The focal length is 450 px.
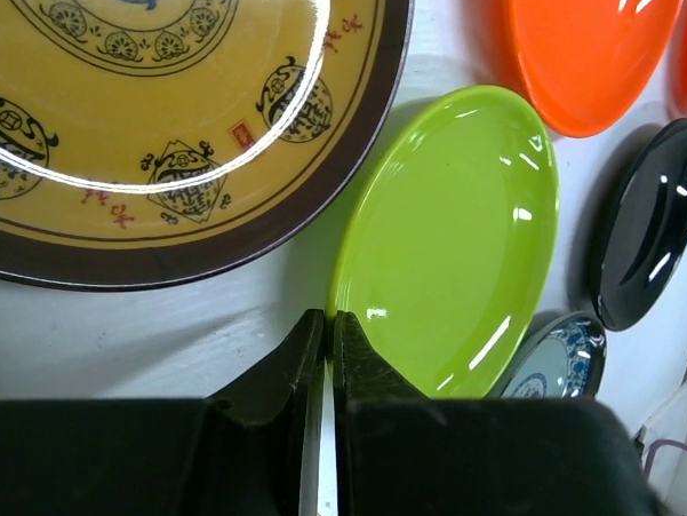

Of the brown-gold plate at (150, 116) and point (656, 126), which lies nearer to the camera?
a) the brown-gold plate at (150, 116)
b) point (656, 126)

a) the brown-gold plate at (150, 116)

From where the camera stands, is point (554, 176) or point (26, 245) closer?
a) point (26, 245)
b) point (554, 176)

a) point (26, 245)

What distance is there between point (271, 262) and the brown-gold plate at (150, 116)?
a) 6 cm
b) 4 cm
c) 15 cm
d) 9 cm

a) 6 cm

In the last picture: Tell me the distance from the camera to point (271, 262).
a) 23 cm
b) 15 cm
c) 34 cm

b) 15 cm

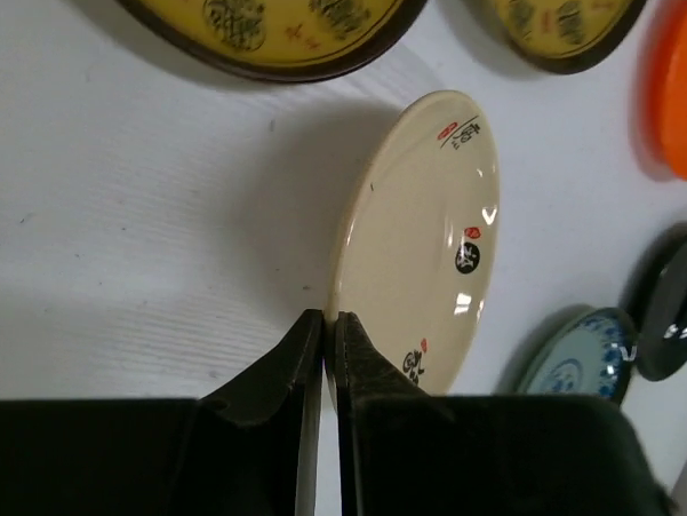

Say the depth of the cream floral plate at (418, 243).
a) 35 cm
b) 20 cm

b) 20 cm

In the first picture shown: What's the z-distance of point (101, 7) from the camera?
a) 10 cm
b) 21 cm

a) 10 cm

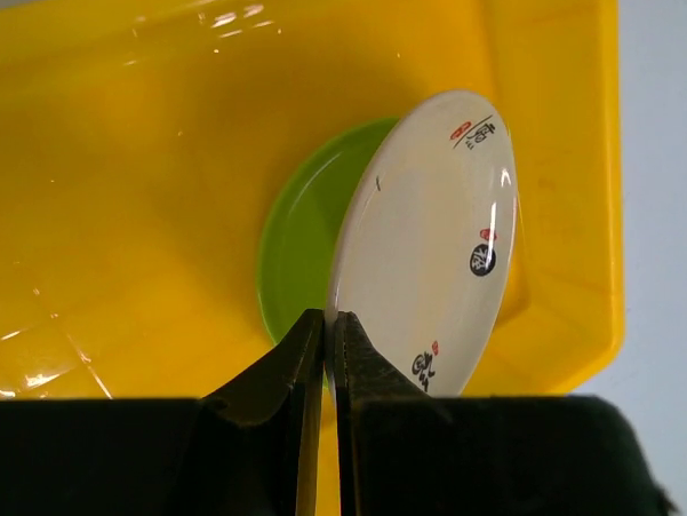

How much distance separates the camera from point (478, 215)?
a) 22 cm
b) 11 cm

a) 22 cm

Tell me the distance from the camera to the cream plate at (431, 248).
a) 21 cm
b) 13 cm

a) 21 cm

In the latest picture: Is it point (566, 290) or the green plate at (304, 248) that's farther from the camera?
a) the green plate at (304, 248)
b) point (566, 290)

b) point (566, 290)

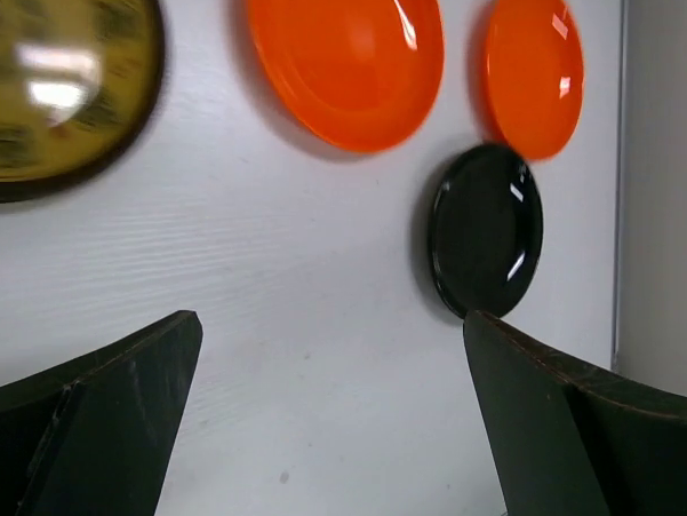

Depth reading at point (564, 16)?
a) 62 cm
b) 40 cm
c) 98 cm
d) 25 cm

b) 40 cm

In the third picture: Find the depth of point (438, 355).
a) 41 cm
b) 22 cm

b) 22 cm

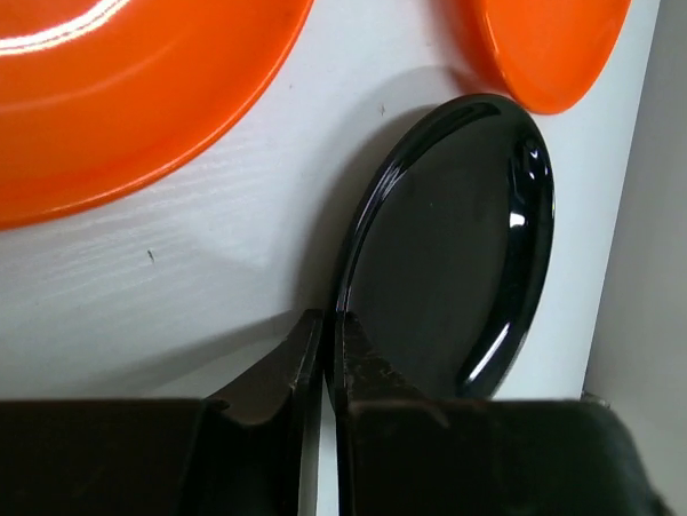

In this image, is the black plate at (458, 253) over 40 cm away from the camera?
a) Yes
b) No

b) No

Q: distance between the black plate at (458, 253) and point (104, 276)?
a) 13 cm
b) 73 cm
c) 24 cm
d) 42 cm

a) 13 cm

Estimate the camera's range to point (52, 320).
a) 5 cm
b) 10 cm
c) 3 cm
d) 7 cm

b) 10 cm

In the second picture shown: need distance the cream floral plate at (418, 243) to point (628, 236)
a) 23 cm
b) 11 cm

a) 23 cm

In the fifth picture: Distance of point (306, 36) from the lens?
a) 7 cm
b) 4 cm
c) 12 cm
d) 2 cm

c) 12 cm

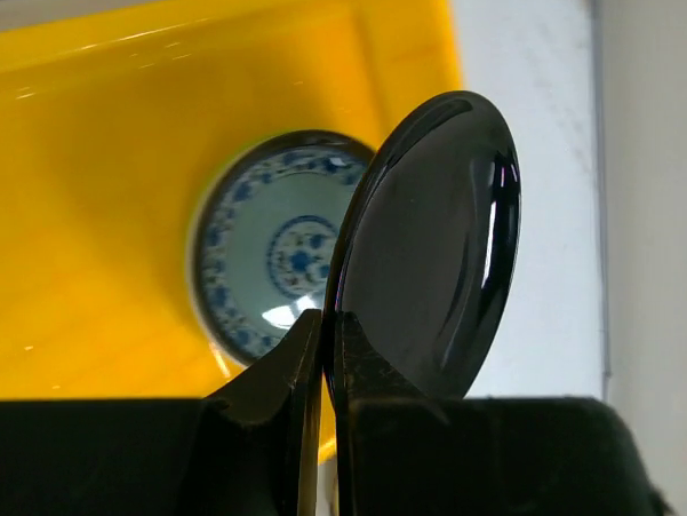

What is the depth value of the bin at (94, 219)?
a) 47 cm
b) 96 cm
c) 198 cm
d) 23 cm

d) 23 cm

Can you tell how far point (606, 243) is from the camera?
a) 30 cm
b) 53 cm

b) 53 cm

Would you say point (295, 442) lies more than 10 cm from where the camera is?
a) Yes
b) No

b) No

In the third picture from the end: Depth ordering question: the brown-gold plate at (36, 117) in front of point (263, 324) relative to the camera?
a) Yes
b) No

a) Yes

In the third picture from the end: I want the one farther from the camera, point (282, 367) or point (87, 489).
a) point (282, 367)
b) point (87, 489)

a) point (282, 367)

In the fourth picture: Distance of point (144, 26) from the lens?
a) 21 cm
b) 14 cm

a) 21 cm

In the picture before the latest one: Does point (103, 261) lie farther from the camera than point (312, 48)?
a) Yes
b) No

b) No

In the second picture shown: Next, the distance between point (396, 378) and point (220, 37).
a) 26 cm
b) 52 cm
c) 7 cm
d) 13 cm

d) 13 cm

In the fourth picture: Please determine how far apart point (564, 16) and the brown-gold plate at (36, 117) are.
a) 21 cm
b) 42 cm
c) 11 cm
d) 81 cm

b) 42 cm

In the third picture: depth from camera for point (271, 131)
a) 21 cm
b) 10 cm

a) 21 cm

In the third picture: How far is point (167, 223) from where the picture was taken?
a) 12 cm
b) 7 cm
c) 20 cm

c) 20 cm

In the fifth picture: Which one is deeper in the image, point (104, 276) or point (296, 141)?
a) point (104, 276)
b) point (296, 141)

b) point (296, 141)

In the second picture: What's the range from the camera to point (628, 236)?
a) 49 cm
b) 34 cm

b) 34 cm

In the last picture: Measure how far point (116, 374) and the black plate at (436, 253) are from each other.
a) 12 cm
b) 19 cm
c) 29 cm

b) 19 cm

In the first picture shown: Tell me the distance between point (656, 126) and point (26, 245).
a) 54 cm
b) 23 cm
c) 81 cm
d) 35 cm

d) 35 cm

